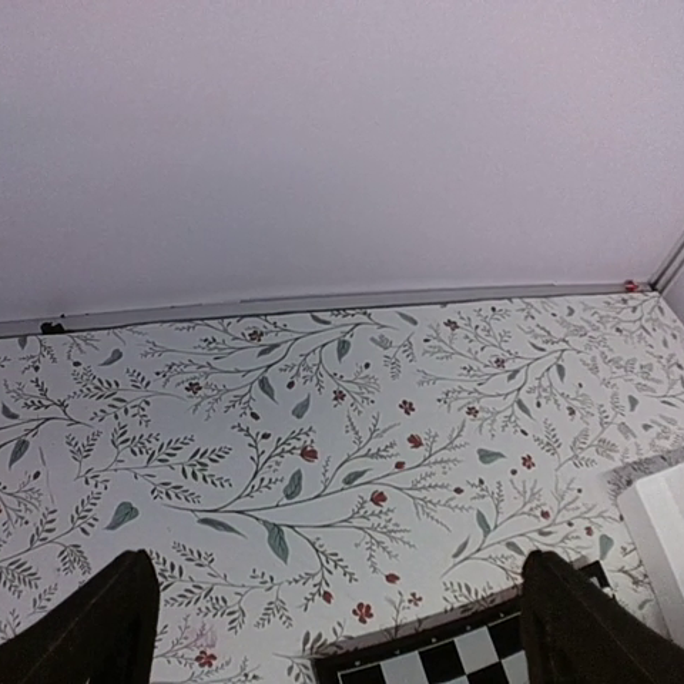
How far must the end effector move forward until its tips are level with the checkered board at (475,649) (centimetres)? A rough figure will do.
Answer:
12 centimetres
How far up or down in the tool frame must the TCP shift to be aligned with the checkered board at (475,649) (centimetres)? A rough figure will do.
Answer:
27 centimetres down
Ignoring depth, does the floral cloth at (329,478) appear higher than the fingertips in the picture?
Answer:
yes
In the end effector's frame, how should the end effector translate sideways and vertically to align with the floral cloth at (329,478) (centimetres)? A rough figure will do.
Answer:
1 centimetre left / 21 centimetres down
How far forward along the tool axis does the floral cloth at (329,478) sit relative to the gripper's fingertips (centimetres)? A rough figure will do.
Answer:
26 centimetres
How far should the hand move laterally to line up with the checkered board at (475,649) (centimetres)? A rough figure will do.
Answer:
11 centimetres right
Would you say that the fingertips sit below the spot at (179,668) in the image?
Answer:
no
